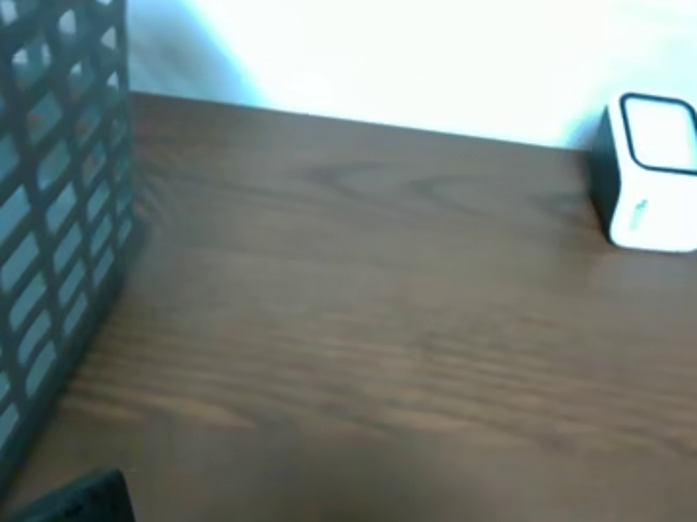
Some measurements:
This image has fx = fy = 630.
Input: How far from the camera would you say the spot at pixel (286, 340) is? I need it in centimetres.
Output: I'd estimate 40.3 centimetres.
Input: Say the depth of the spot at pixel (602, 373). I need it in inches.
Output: It's about 15.7 inches away.
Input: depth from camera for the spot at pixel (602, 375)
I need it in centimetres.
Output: I'd estimate 39.8 centimetres.
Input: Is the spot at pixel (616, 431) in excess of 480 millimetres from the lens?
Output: No.
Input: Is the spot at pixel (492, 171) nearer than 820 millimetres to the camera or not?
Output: Yes.
